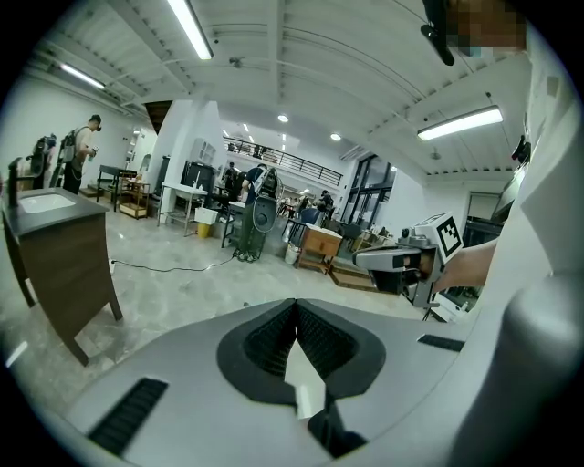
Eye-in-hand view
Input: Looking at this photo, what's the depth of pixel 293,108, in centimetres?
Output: 217.4 centimetres
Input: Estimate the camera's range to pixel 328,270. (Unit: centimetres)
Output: 249.3 centimetres
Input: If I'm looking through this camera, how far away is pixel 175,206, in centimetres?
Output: 237.4 centimetres
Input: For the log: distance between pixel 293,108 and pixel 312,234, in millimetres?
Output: 2491 millimetres
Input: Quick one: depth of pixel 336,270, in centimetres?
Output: 249.0 centimetres
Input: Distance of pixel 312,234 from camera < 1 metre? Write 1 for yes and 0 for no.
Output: 0
